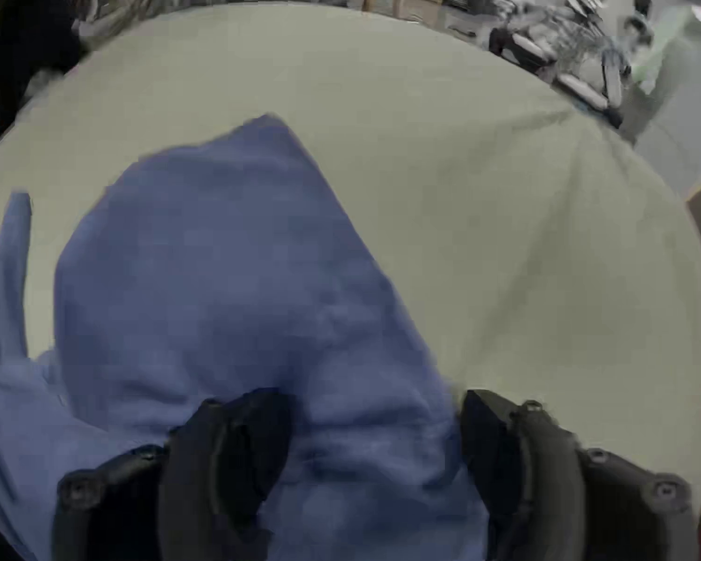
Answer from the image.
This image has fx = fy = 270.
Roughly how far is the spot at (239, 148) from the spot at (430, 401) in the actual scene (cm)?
16.7 cm
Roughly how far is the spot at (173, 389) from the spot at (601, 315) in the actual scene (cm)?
23.8 cm
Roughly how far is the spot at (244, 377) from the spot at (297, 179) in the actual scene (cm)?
10.0 cm
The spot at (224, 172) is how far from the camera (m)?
0.132 m
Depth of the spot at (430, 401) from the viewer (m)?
0.095 m
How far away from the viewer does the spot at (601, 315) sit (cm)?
11.8 cm
